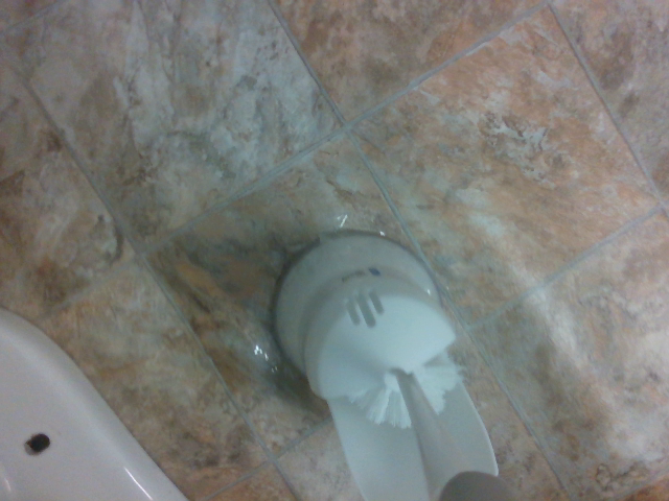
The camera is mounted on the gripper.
- The spot at [290, 257] — depth?
a) 0.883 m b) 0.185 m c) 0.311 m d) 0.524 m
- d)
- What's the depth of the spot at [531, 220] in this frame?
a) 1.166 m b) 0.250 m c) 0.539 m
- c)
- Tell me the distance from the viewpoint to the spot at [138, 420].
a) 0.219 m b) 0.340 m c) 0.529 m d) 0.141 m
- c)
- Estimate the distance that separates the spot at [526, 377] and the spot at [410, 43].
a) 0.565 m b) 0.301 m c) 1.993 m d) 1.061 m
- b)
- I'd like the distance from the camera to the spot at [465, 144].
a) 0.350 m b) 0.528 m
- b)
- Find the depth of the spot at [232, 371].
a) 1.024 m b) 0.533 m
- b)
- What is the depth value of the spot at [526, 377]?
a) 1.820 m b) 1.005 m c) 0.555 m d) 0.306 m
- c)
- Checking: how far is the spot at [410, 43] from my camera right now?
a) 0.516 m b) 4.853 m c) 2.299 m d) 1.089 m
- a)
